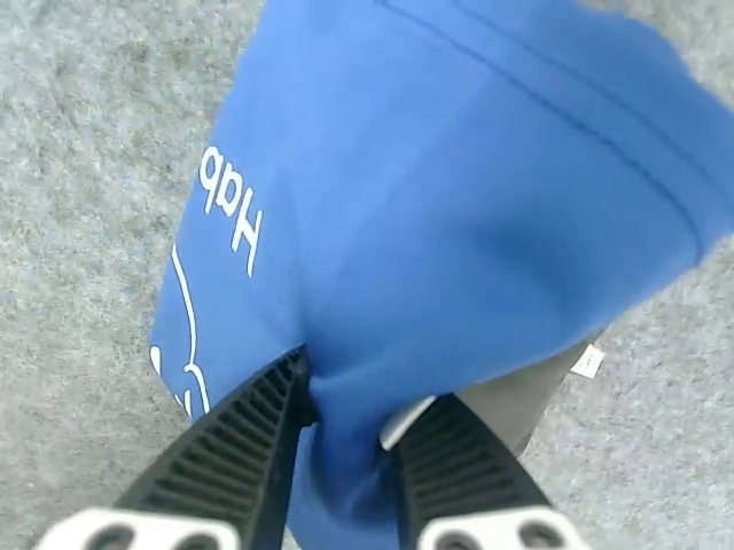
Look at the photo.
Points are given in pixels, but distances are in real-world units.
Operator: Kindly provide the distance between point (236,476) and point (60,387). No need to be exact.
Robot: 20 cm
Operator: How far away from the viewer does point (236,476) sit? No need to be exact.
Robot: 9 cm
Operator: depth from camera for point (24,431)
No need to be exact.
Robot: 24 cm
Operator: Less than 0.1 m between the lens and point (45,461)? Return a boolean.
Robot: false
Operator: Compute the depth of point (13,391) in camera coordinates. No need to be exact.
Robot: 24 cm
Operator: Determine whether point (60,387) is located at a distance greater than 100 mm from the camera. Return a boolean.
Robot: true
